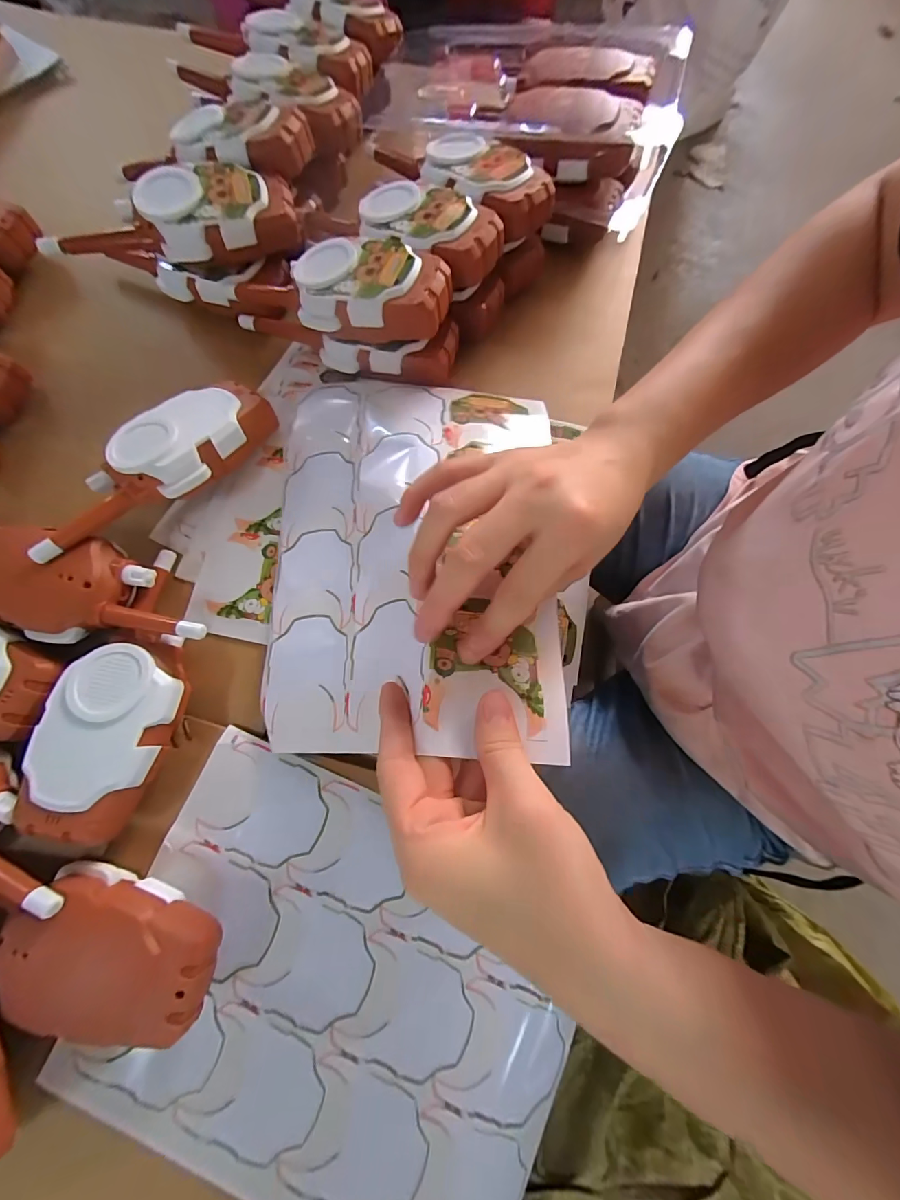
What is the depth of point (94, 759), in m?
0.226
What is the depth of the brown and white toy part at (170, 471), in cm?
28.5
